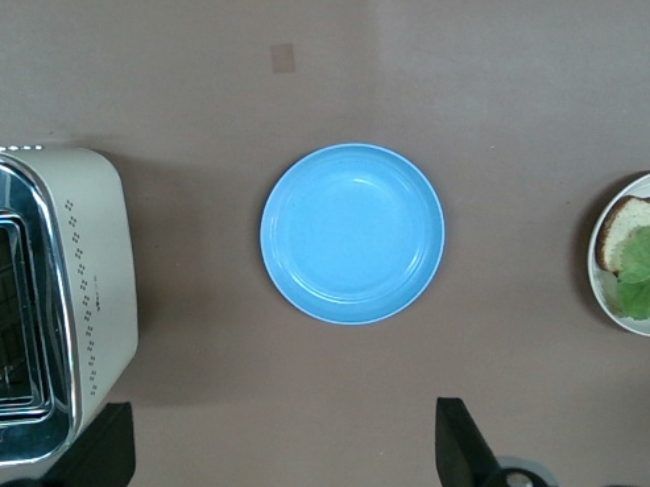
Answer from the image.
Camera distance of the blue plate at pixel column 352, row 225, in cm? Answer in JSON.
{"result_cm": 56.5}

Camera distance of the toaster at pixel column 28, row 225, in cm? Answer in JSON.
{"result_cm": 37.3}

how wide the blue plate at pixel column 352, row 225 is, in cm? Answer in JSON.
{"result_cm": 19.8}

